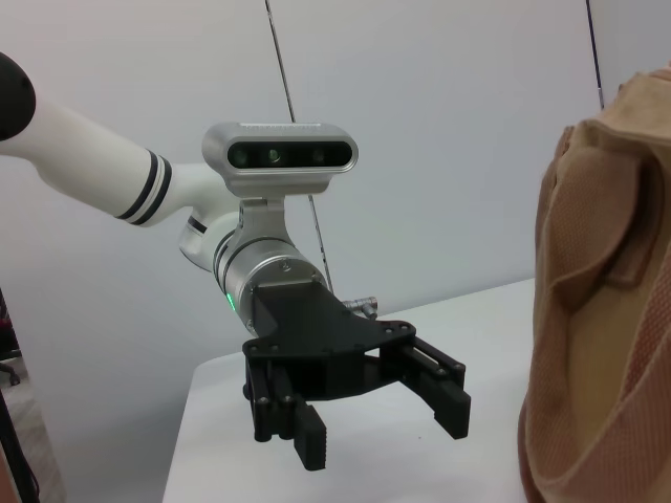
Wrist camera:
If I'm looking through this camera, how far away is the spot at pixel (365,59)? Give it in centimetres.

About 78.4 cm.

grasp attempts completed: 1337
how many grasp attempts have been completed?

1337 grasp attempts have been completed.

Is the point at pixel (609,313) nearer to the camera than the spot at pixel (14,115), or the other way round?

Going with the point at pixel (609,313).

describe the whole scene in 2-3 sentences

A white robot arm comes in from the left, carrying a silver camera module and a black gripper with its fingers apart. Below it is a white tabletop, and soft brown textured fabric fills the right side of the view. The background is mostly plain pale panels, with a few thin dark lines.

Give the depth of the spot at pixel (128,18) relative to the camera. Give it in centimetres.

Around 73.6 cm.

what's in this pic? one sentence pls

A white robot arm with a black two-fingered gripper and a silver camera module reaches over a white surface, with brown fabric at the right edge.

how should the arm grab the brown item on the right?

Gently pinch a fold of the fabric.

